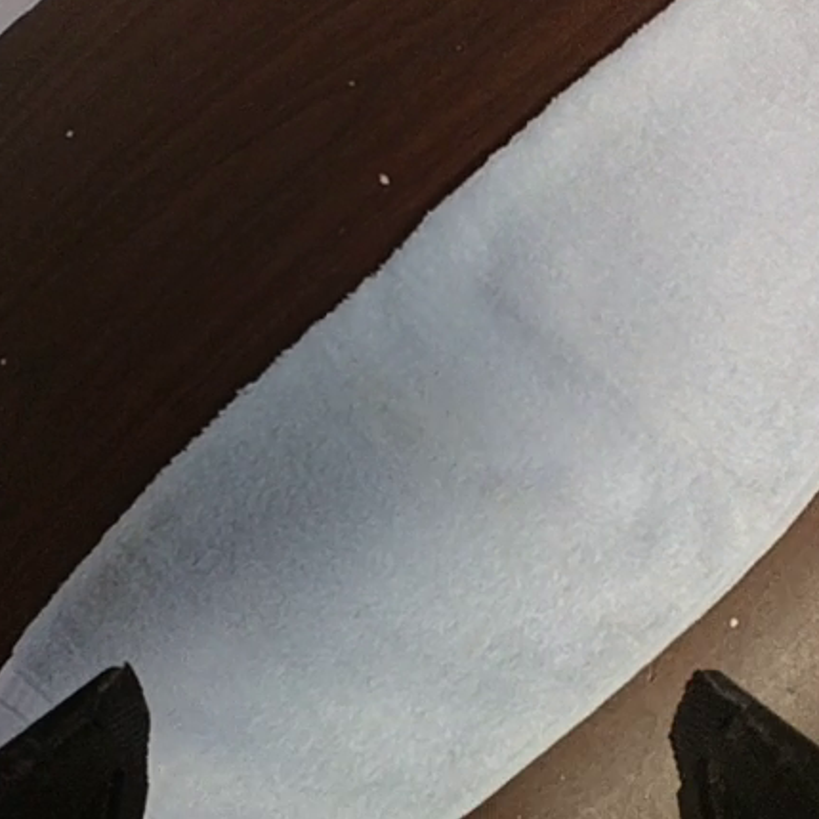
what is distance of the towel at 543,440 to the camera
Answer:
The distance from the camera to the towel at 543,440 comes out to 21.3 cm.
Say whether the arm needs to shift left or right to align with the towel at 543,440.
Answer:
Relative to my fingers, the towel at 543,440 is on my right.
